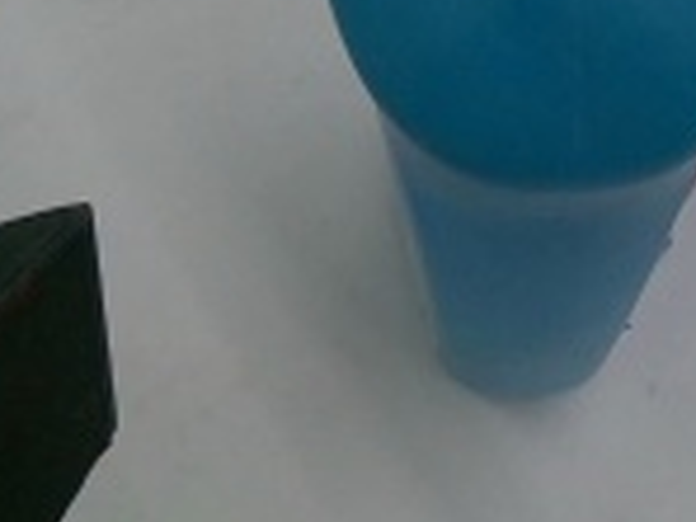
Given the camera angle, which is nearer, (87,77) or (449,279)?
(449,279)

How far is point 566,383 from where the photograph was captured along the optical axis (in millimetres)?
226

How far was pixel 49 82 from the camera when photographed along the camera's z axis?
0.947 ft

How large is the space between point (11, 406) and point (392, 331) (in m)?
0.181

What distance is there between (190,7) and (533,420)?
0.148 meters

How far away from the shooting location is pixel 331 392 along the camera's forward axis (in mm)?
255

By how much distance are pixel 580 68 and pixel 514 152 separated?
0.036 feet

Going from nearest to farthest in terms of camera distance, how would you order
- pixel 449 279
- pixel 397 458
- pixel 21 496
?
pixel 21 496 → pixel 449 279 → pixel 397 458

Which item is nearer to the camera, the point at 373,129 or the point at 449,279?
the point at 449,279

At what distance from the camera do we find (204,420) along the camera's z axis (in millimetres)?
258

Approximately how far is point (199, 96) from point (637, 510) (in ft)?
0.510

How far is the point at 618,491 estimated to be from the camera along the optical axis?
0.240 metres

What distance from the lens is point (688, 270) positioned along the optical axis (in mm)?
252

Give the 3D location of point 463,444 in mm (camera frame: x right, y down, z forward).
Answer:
(28, 44, 248)

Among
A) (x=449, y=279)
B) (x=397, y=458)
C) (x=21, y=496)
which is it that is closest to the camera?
(x=21, y=496)

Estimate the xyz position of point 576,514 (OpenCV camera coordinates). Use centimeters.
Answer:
(5.4, 5.9, 24.0)

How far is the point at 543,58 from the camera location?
96mm

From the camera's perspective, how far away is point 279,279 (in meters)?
0.265

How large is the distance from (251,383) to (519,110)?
17.1 centimetres

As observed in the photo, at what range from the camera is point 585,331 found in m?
0.176

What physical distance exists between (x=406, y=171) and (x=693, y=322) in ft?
0.496

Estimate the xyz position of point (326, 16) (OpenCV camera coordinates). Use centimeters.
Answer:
(-0.5, -6.9, 28.4)
